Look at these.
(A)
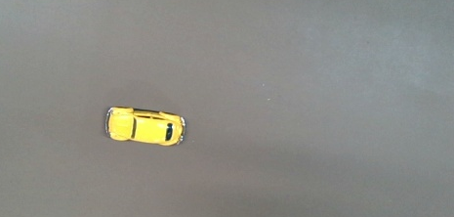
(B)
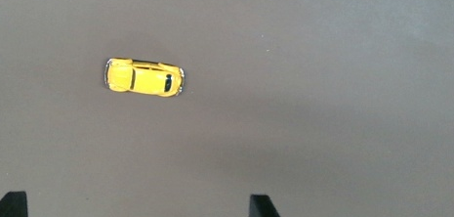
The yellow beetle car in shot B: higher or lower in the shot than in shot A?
Higher
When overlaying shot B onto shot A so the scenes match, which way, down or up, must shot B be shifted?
Down
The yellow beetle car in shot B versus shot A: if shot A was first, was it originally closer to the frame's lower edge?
Yes
